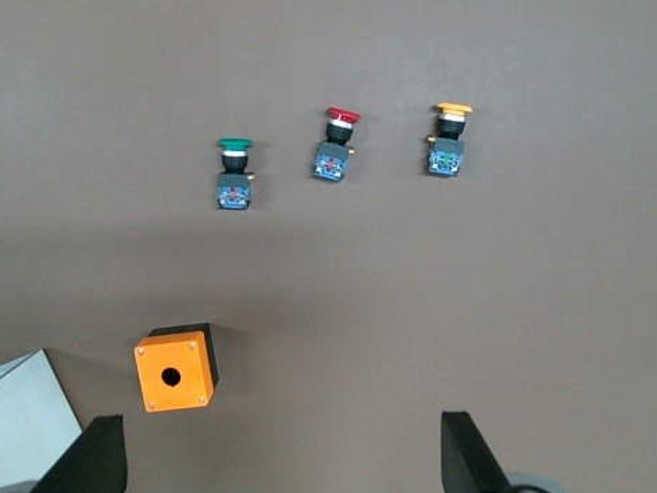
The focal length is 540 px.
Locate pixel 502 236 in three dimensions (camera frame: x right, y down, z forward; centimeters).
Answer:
(20.2, -1.2, 62.9)

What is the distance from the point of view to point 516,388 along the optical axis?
0.66m

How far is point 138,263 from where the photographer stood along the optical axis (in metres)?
0.64

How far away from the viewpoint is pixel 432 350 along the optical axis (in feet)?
2.15

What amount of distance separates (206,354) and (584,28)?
559mm

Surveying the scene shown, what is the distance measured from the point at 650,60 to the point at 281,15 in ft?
1.35

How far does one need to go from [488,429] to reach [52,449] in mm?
515

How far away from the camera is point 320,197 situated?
24.50 inches

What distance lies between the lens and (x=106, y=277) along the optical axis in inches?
25.32

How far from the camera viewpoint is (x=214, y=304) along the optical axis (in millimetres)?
648

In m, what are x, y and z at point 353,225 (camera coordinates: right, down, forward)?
(0.029, -0.025, 0.628)

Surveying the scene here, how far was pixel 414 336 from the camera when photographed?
65.3 cm

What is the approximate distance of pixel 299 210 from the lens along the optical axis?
0.62m

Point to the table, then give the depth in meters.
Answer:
[281, 477], 0.691 meters

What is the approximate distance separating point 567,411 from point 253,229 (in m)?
0.44

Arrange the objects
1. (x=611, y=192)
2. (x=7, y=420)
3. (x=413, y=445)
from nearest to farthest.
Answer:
(x=7, y=420), (x=611, y=192), (x=413, y=445)

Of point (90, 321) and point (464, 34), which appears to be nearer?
point (464, 34)

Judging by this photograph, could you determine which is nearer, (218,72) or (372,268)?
(218,72)
